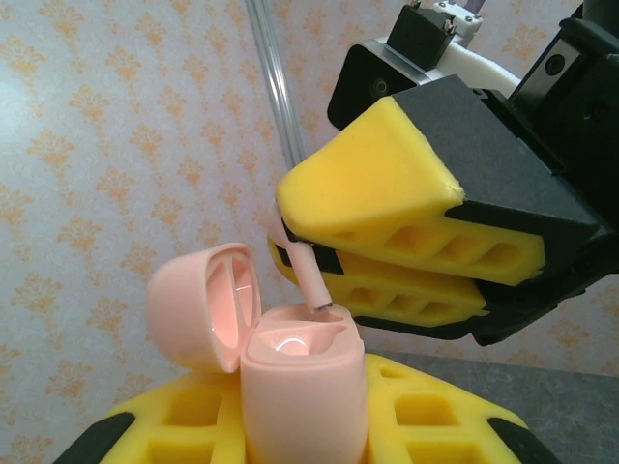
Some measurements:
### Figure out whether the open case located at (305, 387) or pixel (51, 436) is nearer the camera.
The open case located at (305, 387) is in front.

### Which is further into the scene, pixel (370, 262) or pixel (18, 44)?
Pixel (18, 44) is more distant.

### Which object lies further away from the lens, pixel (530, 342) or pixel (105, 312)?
It would be pixel (530, 342).

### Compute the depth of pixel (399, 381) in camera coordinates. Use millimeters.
Its depth is about 73 millimeters.

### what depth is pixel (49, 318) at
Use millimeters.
The camera is 500 millimeters from pixel (49, 318).

